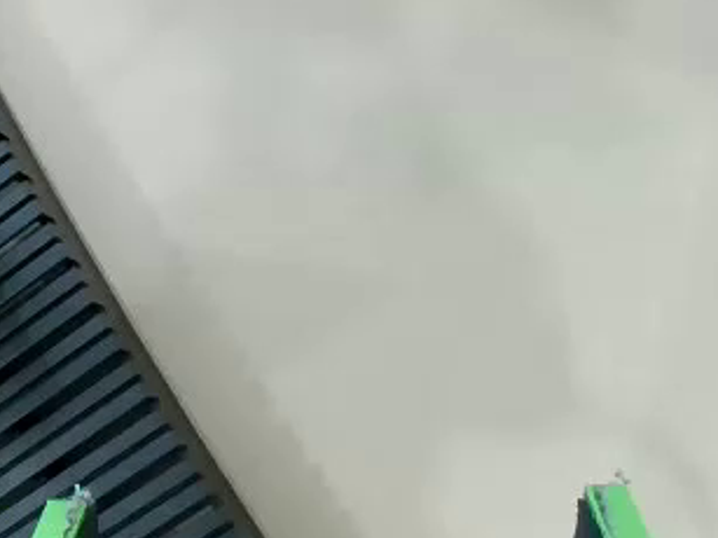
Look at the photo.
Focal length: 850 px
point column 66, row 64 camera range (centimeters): 26.7
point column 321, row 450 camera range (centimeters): 24.3
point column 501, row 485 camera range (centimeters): 23.8
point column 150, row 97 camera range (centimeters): 26.2
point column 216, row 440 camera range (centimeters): 24.5
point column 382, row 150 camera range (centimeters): 25.4
